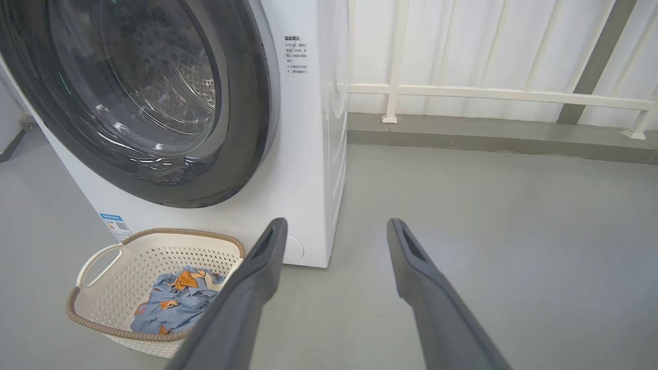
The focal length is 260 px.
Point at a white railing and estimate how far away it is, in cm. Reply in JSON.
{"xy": [391, 89], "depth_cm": 110.8}
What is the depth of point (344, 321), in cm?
49.7
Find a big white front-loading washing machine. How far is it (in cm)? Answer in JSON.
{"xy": [183, 91], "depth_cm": 44.1}
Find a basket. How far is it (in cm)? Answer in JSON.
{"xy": [158, 251], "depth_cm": 55.5}
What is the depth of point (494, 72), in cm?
105.6
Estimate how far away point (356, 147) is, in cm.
115.2
